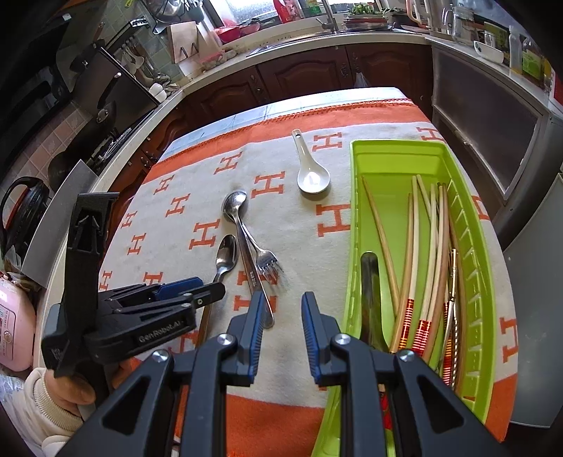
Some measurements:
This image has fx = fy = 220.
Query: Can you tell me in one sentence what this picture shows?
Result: In a kitchen, a hand holds a black gripper device over a table with a patterned cloth, where spoons and a fork lie beside a green tray of chopsticks.
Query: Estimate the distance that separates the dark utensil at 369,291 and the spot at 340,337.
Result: ~69 millimeters
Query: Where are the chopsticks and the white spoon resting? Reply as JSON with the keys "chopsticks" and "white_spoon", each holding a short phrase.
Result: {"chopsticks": "in the green tray", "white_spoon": "on the tablecloth"}
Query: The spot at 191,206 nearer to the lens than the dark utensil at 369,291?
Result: No
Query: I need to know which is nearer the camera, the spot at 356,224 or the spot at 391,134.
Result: The spot at 356,224
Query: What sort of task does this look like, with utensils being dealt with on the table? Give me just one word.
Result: Sorting
